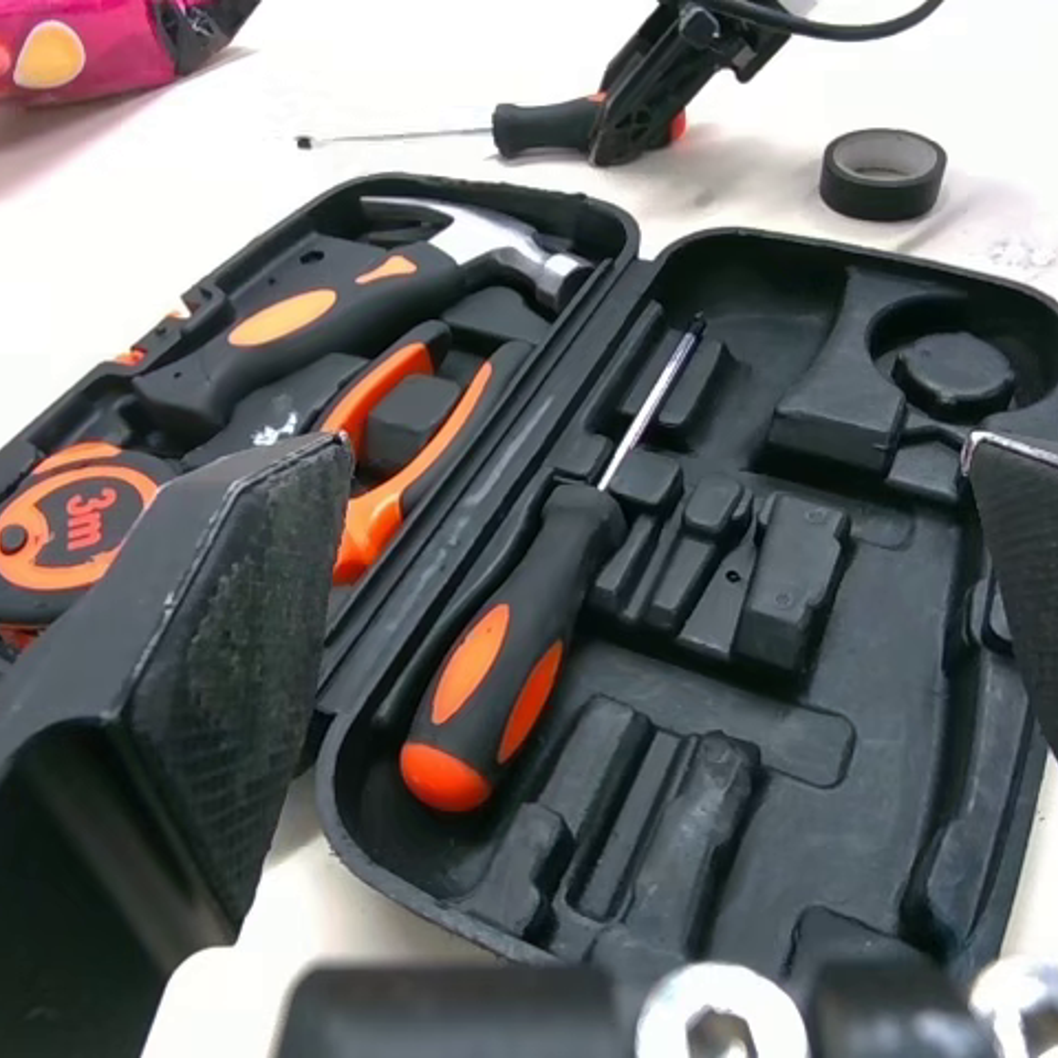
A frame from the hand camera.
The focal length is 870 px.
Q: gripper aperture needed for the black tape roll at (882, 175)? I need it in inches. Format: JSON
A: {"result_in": 2.0}
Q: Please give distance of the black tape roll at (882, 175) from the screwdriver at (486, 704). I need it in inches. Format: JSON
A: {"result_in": 11.8}
